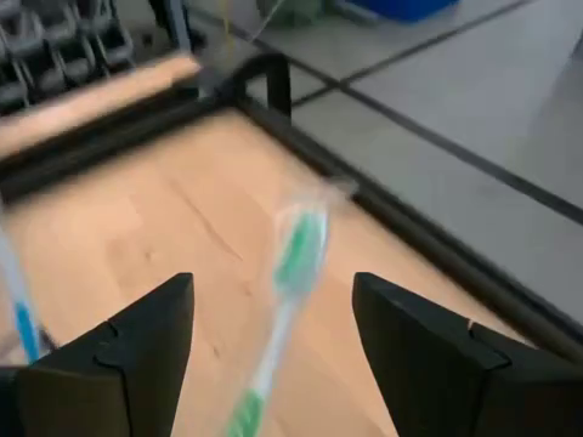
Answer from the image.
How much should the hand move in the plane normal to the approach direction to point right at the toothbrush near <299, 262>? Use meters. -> right by 0.037 / down by 0.076
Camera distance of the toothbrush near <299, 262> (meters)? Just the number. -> 0.291
